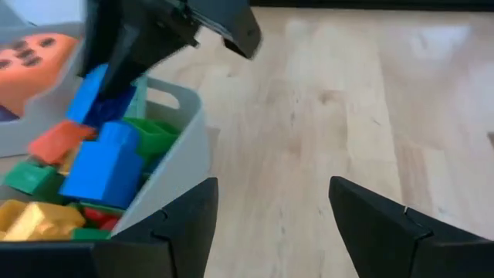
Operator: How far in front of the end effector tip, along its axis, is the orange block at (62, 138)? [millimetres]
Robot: Approximately 98 millimetres
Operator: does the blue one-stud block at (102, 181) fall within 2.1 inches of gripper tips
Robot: No
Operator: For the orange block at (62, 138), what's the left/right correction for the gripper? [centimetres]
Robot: 16.6 centimetres left
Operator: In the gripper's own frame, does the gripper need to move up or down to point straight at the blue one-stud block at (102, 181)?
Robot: Down
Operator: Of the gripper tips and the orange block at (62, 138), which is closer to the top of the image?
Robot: The orange block at (62, 138)
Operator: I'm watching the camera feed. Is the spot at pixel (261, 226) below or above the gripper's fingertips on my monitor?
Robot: Below
